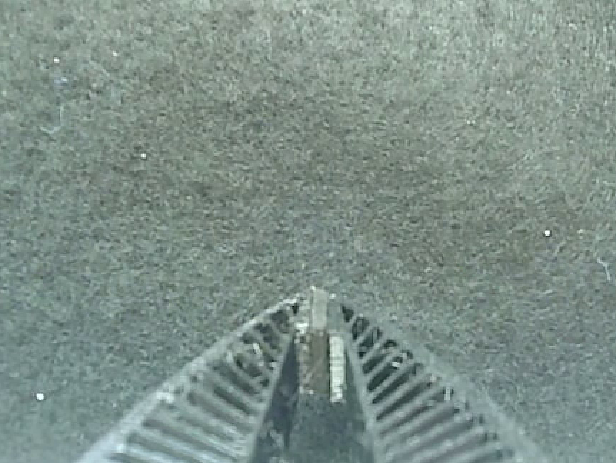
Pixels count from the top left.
viewer distance to the point at <438, 337>: 14.6 centimeters
the point at <333, 432> range from camera: 14.0 centimeters
farther target (the point at <378, 155>, the point at <279, 389>): the point at <378, 155>
the point at <276, 316> depth from viewpoint: 12.7 centimeters
camera depth of the point at <22, 245>: 15.3 centimeters
the point at <82, 256> z distance from camera: 15.2 centimeters
the point at <279, 389>–the point at <378, 155> distance: 6.3 centimeters
